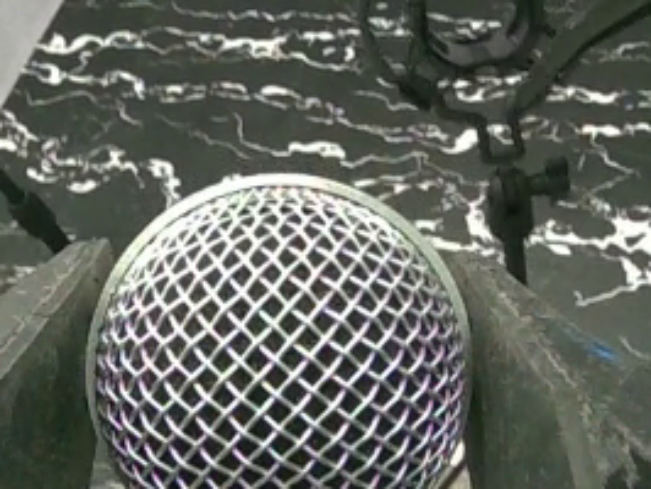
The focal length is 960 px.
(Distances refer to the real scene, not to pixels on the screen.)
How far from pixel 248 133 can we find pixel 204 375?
778mm

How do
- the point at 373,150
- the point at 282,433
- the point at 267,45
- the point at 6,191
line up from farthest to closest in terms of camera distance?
the point at 267,45 > the point at 373,150 > the point at 6,191 > the point at 282,433

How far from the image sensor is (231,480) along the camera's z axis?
0.364 ft

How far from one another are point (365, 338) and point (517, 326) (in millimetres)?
21

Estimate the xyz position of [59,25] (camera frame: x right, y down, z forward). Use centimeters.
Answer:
(-28.1, -23.2, 99.0)

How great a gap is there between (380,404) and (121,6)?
0.961m

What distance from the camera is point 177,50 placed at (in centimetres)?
93.2

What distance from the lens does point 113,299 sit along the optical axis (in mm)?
117

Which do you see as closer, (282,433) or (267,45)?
(282,433)

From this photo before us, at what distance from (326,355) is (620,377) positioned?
32 millimetres

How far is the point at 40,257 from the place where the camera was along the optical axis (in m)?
0.842

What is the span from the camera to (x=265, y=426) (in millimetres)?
107

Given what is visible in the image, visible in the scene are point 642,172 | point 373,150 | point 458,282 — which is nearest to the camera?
point 458,282

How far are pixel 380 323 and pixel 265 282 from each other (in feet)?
0.046

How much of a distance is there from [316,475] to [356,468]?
0.115 feet

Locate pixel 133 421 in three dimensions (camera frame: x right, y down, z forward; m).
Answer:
(-0.016, 0.015, 0.082)

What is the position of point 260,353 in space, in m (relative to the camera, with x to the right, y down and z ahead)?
(-0.007, 0.012, 0.108)

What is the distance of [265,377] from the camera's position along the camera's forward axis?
0.352ft

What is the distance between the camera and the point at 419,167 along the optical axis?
802 millimetres

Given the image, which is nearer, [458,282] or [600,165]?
[458,282]

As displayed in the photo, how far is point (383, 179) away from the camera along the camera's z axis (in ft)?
2.639

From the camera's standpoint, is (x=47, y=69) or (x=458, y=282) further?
(x=47, y=69)

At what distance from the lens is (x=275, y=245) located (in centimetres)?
11.7
